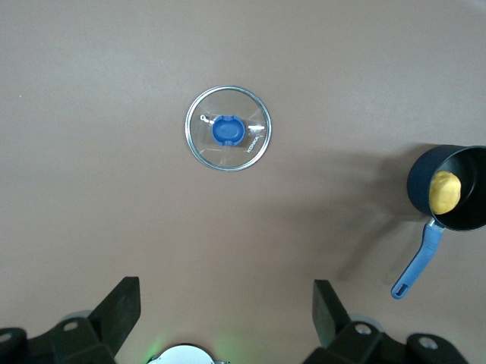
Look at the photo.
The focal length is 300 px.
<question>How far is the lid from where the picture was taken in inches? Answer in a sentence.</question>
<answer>From the look of it, the lid is 21.6 inches from the camera.</answer>
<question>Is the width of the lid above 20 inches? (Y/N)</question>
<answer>N</answer>
